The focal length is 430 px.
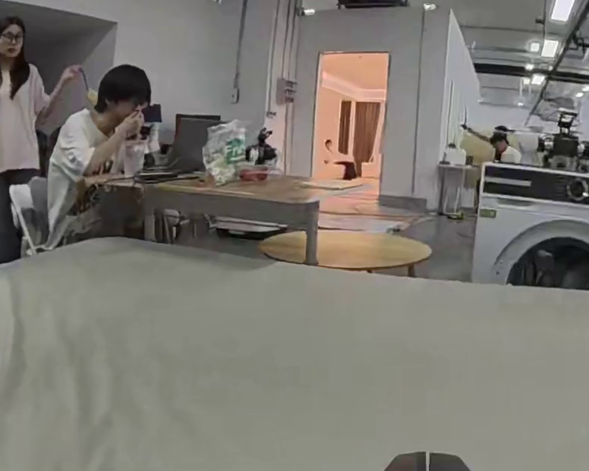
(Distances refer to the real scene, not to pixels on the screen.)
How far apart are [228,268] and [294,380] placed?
1.850 feet

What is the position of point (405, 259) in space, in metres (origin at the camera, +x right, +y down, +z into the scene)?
(0.451, 0.098, 1.718)

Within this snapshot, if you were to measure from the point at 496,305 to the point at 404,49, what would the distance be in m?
5.884

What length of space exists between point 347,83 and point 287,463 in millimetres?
6652

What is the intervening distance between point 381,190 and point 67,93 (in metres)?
4.557

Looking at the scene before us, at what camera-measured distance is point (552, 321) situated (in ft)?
2.207

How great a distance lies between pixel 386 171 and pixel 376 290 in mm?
5557

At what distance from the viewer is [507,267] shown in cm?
119.6

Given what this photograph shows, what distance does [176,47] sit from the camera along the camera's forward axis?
5.390m

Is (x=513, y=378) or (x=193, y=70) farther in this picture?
(x=193, y=70)

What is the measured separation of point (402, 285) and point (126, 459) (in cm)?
70.4

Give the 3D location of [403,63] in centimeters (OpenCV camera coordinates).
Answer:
(145.4, -252.8, 584.3)

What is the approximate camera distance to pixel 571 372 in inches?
18.95

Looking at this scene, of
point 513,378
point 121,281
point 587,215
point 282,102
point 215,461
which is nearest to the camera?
point 215,461

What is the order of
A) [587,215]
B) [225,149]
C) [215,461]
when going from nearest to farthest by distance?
[215,461] < [587,215] < [225,149]

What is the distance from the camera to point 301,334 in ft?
2.180

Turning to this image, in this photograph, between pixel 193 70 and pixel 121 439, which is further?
pixel 193 70

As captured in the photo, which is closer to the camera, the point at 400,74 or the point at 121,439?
the point at 121,439

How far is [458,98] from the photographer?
6285mm

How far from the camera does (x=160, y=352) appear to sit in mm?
599

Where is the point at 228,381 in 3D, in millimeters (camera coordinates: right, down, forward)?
(-89, 178, 521)

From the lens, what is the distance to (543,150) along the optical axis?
215.9cm

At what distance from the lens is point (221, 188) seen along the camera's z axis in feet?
4.233
